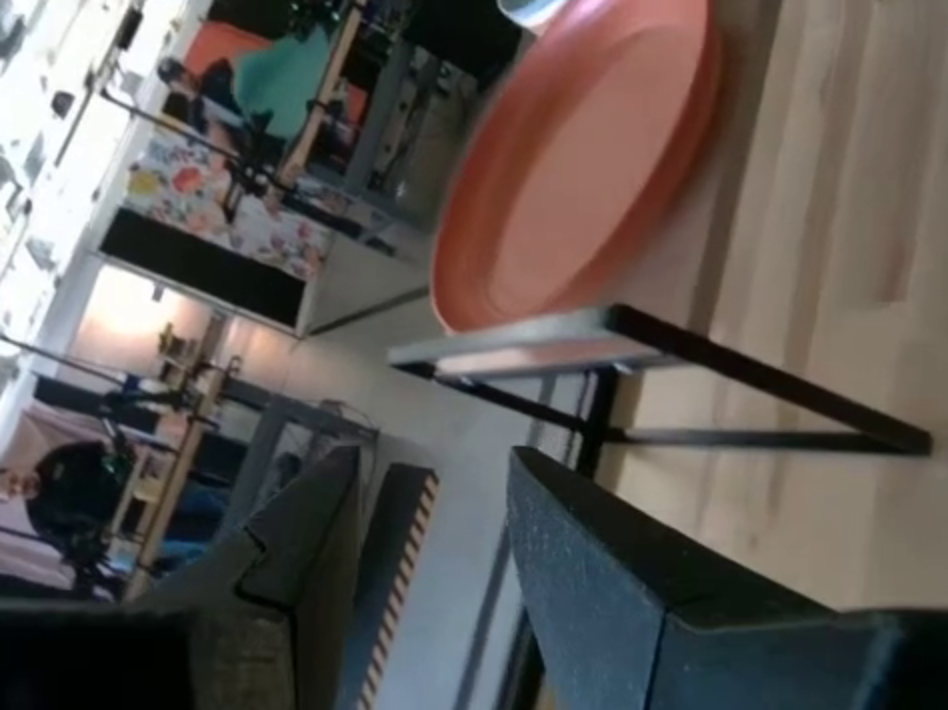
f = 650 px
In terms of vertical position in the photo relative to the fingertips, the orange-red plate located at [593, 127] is further up.
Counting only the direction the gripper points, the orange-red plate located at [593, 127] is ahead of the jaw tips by 0.276 meters.
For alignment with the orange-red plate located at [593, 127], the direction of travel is right.
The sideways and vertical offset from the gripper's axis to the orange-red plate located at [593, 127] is 0.103 meters right and 0.057 meters up.
